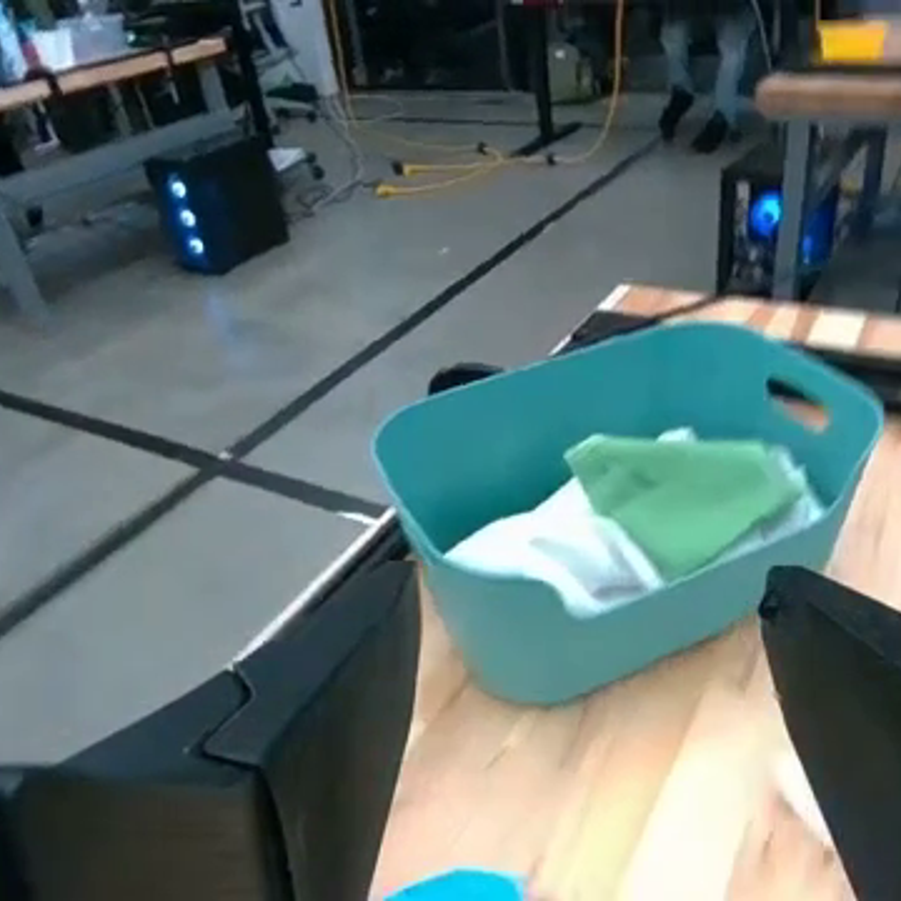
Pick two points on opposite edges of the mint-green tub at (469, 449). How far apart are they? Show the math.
Real span: about 20.9 cm
Edges: (591, 349), (713, 635)
Apparent span = sqrt((713 - 591)^2 + (635 - 349)^2) = 311 px
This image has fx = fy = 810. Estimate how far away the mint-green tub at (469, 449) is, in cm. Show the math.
Depth = focal length * real span / apparent span = 810 * 20.9 / 311 = 54.4 cm
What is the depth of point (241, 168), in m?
3.424
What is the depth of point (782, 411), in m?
0.548
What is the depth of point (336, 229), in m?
3.826
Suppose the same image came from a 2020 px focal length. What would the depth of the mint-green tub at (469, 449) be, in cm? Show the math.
Depth = focal length * real span / apparent span = 2020 * 20.9 / 311 = 135.7 cm
